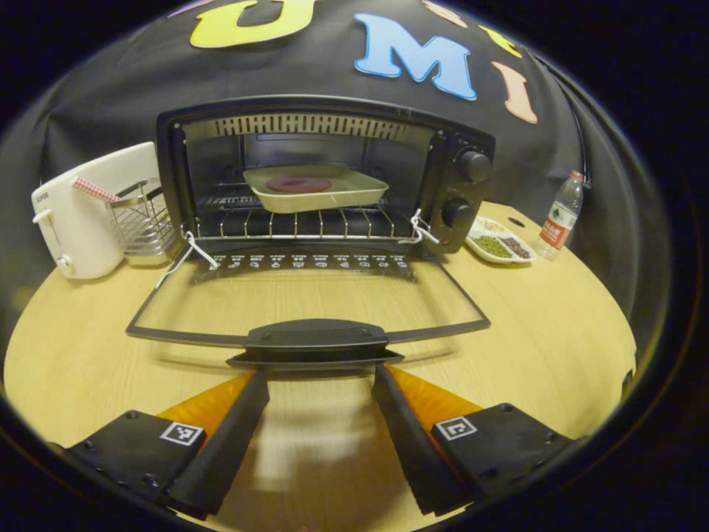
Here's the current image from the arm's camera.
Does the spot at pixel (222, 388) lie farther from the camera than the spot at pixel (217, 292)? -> no
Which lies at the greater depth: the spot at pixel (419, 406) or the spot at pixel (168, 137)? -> spot at pixel (168, 137)
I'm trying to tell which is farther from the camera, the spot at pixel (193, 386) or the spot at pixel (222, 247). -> spot at pixel (222, 247)
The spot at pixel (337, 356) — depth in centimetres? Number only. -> 14.4
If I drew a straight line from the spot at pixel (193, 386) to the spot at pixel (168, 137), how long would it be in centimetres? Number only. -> 25.4
